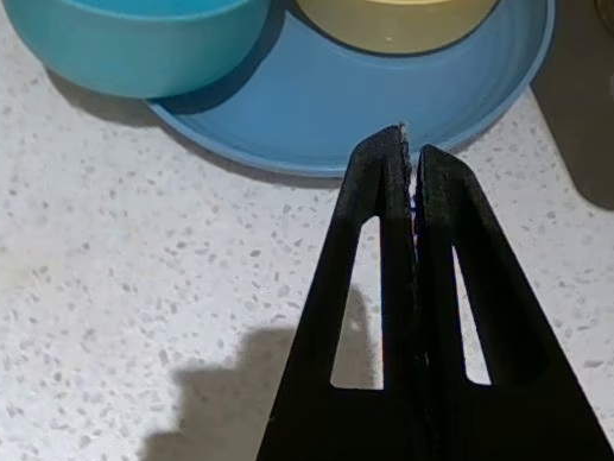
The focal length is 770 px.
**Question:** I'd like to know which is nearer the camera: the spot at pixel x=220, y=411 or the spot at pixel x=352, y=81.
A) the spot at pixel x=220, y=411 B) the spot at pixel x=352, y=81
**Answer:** A)

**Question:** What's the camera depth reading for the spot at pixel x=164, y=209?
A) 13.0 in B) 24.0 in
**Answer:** A)

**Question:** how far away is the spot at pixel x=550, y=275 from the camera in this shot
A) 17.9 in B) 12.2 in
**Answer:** B)

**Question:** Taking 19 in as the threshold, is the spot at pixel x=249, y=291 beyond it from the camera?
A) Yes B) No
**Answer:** B)

